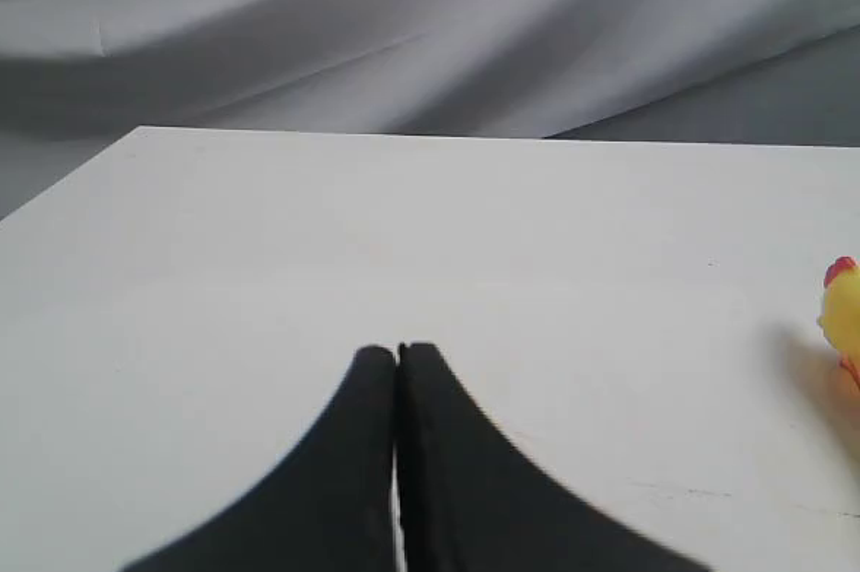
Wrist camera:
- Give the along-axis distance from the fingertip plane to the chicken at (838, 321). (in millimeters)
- 228 millimeters or so.
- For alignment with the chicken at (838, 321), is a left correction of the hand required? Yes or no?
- no
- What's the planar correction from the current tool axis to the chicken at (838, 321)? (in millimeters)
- You'd move 225 millimeters right and 98 millimeters down.
